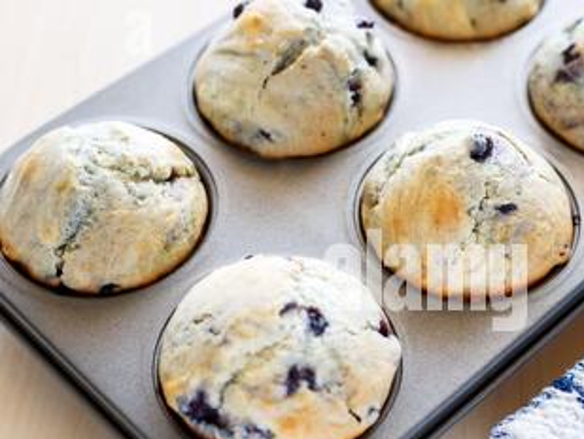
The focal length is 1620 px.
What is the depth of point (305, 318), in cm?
47.4
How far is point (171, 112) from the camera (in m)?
0.55
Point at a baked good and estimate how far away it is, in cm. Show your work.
Pixel: (278, 360)
Edge pixels: (159, 366), (399, 354)
Apparent size = sqrt((399 - 159)**2 + (366 - 354)**2) = 240 px
True size ~ 7.0 cm
Distance from the camera = focal length * true size / apparent size = 1620 * 7.0 / 240 = 47.2 cm
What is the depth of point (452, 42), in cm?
57.5
